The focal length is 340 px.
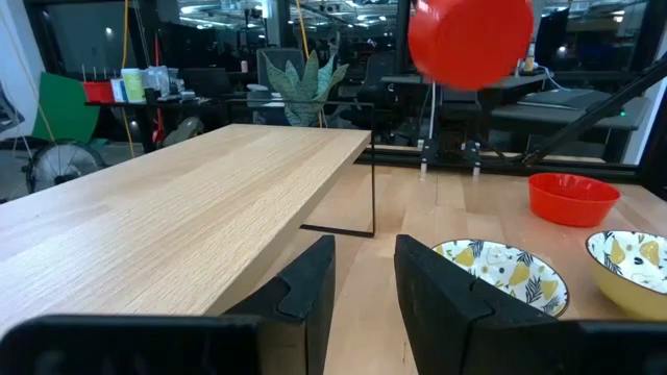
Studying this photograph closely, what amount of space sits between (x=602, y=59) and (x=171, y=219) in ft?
8.346

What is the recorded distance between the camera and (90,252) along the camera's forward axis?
177mm

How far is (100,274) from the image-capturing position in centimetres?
16.0

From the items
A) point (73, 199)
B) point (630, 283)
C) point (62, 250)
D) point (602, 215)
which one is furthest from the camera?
point (602, 215)

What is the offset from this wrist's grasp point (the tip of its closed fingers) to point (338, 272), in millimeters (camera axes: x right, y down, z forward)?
(-8, 78, 296)

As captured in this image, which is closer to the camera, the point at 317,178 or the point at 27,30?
the point at 317,178

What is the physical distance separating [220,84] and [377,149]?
235.6 centimetres

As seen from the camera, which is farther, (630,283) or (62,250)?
(630,283)

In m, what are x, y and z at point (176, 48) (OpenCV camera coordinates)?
(-1.519, -1.356, 3.182)

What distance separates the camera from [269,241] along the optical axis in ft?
0.618

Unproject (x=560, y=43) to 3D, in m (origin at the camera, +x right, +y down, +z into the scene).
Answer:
(1.327, -0.878, 1.981)

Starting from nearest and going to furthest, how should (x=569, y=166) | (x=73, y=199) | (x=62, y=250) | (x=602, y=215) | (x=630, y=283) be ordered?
(x=62, y=250)
(x=73, y=199)
(x=630, y=283)
(x=602, y=215)
(x=569, y=166)

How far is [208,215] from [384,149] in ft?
2.257

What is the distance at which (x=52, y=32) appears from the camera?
3103mm

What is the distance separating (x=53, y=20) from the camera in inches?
121.13

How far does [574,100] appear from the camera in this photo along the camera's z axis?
4.009ft

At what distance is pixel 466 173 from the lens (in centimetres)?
72.7

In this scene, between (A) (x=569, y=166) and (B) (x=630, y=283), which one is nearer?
(B) (x=630, y=283)

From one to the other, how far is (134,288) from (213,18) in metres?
3.667

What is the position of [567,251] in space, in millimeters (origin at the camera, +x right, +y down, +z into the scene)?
(304, 80, 440)

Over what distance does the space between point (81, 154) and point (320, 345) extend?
3.128 metres

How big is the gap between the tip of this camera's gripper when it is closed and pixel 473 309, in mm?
51

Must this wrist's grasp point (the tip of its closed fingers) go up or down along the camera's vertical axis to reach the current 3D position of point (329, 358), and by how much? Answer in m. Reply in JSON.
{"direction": "down", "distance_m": 0.127}

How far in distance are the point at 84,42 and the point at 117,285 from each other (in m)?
3.970

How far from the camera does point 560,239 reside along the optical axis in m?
0.472

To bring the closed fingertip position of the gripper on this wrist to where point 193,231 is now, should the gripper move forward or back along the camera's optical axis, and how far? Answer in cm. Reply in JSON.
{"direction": "forward", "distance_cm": 8.9}

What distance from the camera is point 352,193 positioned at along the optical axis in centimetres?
63.5
